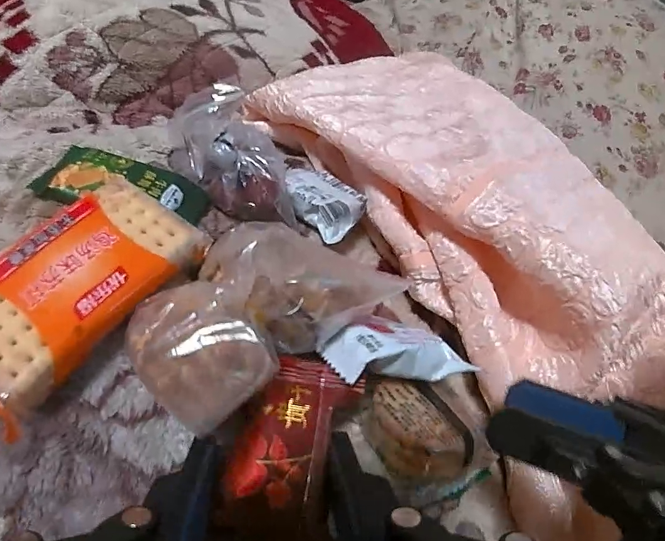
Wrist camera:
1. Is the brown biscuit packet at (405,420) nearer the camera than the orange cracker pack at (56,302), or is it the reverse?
The orange cracker pack
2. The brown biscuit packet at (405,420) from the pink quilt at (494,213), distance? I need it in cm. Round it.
12 cm
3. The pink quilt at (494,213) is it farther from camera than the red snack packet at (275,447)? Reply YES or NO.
YES
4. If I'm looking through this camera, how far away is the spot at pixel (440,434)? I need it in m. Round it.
0.14 m
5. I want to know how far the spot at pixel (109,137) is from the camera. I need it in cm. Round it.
21 cm
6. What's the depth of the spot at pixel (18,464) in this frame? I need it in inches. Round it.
3 in
